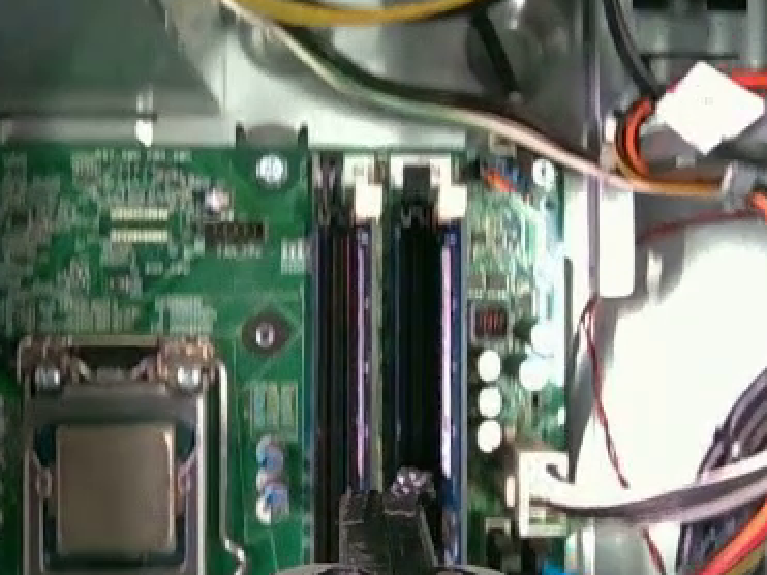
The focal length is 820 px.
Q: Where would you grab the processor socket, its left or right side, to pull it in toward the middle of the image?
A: right
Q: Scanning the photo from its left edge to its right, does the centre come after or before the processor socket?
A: after
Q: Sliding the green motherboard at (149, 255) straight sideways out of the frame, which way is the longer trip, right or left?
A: right
